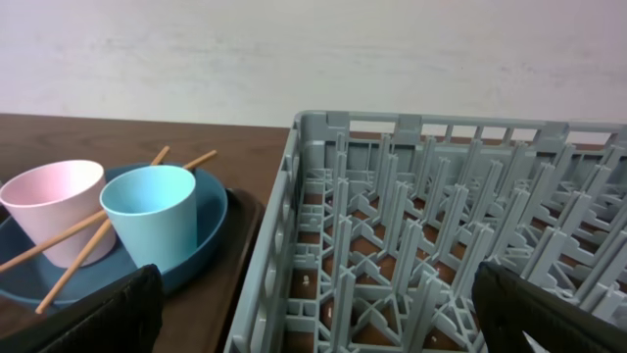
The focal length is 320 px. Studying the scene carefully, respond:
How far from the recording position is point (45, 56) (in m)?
0.586

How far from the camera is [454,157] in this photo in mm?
412

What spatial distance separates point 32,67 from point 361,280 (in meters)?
0.720

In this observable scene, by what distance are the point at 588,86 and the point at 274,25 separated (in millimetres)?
539

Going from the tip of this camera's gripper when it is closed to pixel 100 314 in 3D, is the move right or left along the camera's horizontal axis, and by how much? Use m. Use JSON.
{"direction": "left", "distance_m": 0.046}

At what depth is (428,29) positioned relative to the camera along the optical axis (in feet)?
1.675

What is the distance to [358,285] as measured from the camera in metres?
0.280

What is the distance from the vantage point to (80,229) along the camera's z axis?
0.262m

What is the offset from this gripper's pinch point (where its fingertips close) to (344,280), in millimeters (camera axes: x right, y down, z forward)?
(21, 31, 103)

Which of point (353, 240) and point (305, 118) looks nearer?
point (353, 240)

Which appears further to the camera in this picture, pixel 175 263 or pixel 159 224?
pixel 175 263

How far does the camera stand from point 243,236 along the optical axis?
1.150 feet

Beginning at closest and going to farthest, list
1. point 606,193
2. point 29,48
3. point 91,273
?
point 91,273
point 606,193
point 29,48

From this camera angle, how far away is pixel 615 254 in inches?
10.48

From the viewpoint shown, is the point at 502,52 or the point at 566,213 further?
the point at 502,52

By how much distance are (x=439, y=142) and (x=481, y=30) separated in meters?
0.229

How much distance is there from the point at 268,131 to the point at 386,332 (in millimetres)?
430

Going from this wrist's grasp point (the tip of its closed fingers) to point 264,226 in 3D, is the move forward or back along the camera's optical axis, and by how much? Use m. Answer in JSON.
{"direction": "forward", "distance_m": 0.124}

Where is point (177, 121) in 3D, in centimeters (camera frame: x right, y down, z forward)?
(-26.5, -10.8, 63.2)

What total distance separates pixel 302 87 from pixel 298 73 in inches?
1.06

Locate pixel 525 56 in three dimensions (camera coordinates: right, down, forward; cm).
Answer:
(35.4, -19.5, 51.8)

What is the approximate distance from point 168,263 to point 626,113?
2.462 ft

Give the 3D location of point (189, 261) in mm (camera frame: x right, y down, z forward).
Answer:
(-103, 73, 269)

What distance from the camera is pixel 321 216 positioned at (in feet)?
1.193

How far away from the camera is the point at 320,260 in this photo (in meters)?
0.304

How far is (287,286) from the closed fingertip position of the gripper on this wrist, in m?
0.183

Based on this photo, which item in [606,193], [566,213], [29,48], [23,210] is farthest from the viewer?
[29,48]
